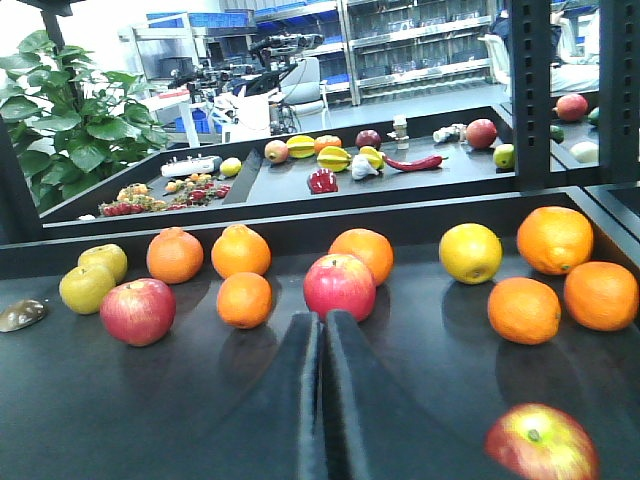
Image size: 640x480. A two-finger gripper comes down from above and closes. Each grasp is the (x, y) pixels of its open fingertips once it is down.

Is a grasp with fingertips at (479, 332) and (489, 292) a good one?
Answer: No

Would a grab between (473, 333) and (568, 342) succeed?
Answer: No

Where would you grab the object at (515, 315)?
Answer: [[480, 310], [568, 314]]

